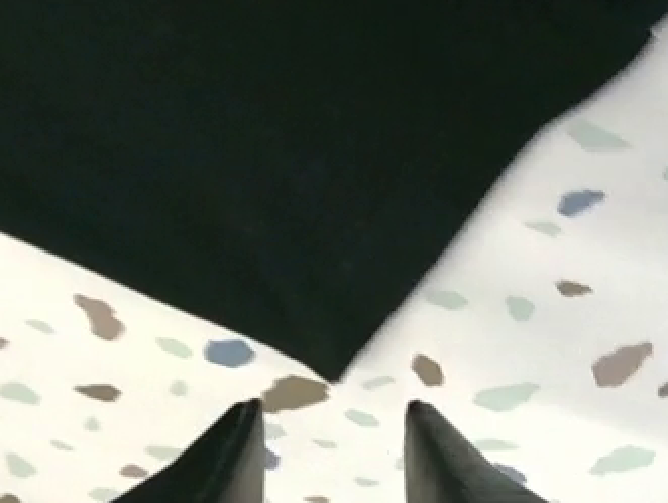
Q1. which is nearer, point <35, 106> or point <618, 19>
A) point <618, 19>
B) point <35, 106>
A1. A) point <618, 19>

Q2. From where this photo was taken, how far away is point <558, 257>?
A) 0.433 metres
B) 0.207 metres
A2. B) 0.207 metres

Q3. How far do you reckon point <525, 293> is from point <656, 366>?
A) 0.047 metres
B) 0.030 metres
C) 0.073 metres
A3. A) 0.047 metres

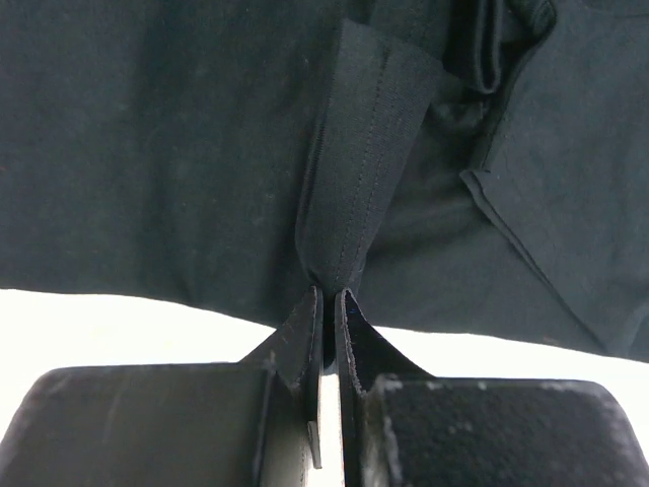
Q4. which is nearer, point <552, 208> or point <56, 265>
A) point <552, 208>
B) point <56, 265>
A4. B) point <56, 265>

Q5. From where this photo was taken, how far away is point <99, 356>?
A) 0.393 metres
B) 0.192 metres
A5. B) 0.192 metres

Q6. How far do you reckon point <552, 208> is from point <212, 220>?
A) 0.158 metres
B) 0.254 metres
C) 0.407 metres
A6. A) 0.158 metres

